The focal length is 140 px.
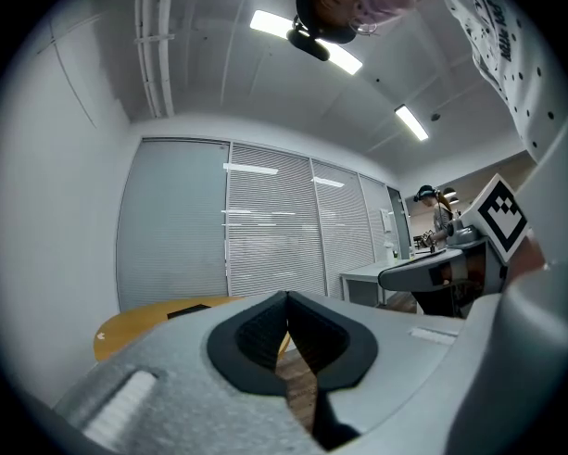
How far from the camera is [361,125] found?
2580 millimetres

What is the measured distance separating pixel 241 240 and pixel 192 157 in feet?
3.462

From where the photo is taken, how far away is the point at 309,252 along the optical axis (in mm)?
1627

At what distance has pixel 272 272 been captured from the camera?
4.569ft

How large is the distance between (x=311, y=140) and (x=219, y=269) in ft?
7.567

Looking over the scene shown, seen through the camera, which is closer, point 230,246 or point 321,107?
point 230,246

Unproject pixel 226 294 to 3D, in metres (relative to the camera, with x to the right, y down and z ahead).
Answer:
(-0.529, 0.616, 1.174)

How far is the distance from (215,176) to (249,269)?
1.014 m

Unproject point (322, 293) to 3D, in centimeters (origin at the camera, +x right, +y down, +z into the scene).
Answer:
(47.4, 81.1, 159.6)

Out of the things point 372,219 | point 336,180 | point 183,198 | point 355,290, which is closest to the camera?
point 183,198

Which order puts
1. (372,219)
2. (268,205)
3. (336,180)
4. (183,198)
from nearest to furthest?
1. (183,198)
2. (268,205)
3. (336,180)
4. (372,219)

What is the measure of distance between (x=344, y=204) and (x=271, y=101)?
2137mm

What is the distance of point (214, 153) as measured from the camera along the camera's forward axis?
137.0 cm

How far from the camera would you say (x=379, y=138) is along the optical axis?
114.54 inches

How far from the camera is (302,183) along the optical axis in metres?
1.782

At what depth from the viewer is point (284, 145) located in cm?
180.9

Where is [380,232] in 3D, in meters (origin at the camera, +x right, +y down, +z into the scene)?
(1.886, 0.098, 2.418)

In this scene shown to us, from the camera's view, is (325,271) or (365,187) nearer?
(325,271)

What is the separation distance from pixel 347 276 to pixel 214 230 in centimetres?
161.9

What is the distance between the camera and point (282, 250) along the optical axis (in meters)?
1.483

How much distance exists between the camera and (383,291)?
6.629 ft

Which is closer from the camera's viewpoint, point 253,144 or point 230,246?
point 230,246

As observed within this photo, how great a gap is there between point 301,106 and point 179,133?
2.200 metres
